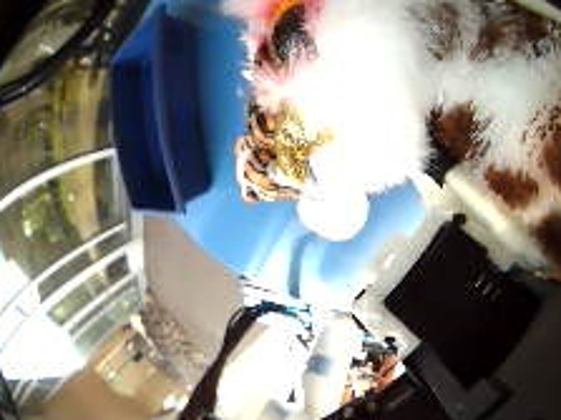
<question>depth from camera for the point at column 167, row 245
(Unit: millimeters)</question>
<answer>About 2153 mm from the camera.</answer>
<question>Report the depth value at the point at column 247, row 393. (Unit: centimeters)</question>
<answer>Maybe 243.3 cm.</answer>
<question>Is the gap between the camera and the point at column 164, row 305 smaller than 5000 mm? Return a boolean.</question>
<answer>true</answer>
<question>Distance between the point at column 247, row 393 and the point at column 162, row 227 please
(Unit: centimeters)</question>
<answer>That's roughly 312.9 cm.</answer>
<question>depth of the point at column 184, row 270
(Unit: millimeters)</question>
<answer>That's 2157 mm.</answer>
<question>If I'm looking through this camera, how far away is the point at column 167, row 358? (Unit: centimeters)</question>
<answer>Estimated at 393.0 cm.</answer>
